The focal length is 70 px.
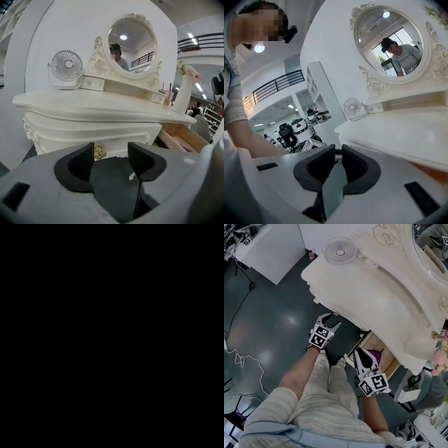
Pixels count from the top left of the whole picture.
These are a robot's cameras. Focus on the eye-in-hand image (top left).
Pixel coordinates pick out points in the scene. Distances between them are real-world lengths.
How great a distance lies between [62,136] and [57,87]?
232 millimetres

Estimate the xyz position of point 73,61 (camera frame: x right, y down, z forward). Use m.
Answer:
(-0.174, -0.228, 0.235)

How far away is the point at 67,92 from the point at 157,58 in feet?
2.605

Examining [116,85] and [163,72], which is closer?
[116,85]

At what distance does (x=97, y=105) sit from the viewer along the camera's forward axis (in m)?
0.155

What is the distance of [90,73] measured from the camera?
0.439 metres

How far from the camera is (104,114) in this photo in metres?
0.141

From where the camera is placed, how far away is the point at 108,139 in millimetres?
151

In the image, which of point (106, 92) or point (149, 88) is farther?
point (149, 88)

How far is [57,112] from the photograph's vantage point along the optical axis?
113mm

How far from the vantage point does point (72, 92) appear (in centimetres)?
24.1

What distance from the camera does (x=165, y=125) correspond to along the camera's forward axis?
23.5cm

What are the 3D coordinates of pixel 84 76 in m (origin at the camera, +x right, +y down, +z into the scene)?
(-0.159, -0.202, 0.341)

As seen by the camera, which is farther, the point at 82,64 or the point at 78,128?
the point at 82,64

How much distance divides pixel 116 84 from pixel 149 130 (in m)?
0.364

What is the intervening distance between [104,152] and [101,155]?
0.011 meters

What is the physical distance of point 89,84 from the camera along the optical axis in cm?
36.8
